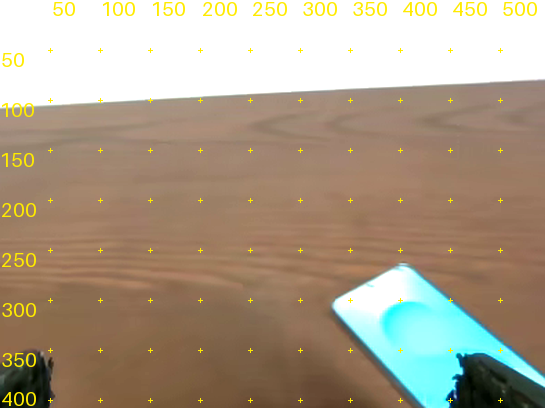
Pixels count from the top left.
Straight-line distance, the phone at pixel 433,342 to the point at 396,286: 4.8 cm.
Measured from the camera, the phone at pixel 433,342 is 27.1 cm away.
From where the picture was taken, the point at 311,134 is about 50.8 cm away.
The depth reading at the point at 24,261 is 35.6 cm.
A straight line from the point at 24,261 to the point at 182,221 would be 13.4 cm long.
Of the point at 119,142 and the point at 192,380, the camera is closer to the point at 192,380.
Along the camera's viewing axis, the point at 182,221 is 39.0 cm out.
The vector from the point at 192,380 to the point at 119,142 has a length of 33.5 cm.
